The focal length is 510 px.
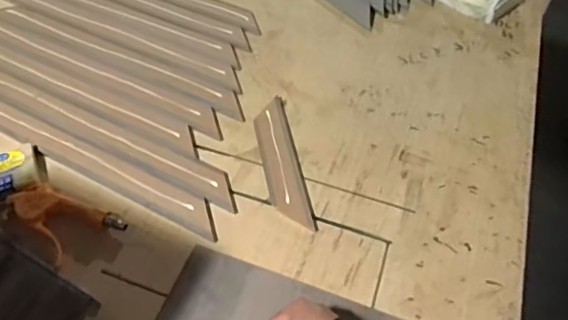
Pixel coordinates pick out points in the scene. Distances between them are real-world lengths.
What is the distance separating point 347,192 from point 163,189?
23.9cm

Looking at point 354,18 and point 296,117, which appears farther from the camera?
point 354,18

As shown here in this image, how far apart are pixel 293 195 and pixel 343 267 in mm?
110

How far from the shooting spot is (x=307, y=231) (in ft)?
2.077

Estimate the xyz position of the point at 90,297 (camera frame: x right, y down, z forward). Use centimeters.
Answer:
(-21.4, 15.1, 57.7)

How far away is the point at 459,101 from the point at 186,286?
0.476 m

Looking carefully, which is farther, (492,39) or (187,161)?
(492,39)

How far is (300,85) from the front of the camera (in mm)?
786

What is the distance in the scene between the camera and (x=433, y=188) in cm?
67.0

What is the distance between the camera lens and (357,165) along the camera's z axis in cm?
69.4

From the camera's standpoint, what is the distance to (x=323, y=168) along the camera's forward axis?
27.19 inches

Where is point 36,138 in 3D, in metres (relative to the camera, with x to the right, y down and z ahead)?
(-0.345, -0.031, 0.708)

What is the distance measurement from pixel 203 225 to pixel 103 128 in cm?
21.6

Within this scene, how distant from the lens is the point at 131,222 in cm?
63.9

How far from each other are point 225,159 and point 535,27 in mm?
573

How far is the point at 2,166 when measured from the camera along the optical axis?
0.656 meters

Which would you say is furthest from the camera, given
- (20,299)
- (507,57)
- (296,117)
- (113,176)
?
(507,57)

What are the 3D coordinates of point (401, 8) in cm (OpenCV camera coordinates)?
(20.9, -26.9, 88.0)

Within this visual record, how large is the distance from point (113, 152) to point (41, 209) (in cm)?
11.6

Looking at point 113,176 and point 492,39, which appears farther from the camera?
point 492,39

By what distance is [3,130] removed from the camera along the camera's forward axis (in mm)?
716

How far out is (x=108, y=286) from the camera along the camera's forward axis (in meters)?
0.591

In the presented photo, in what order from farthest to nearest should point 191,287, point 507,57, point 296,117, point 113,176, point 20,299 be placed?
point 507,57 → point 296,117 → point 113,176 → point 191,287 → point 20,299
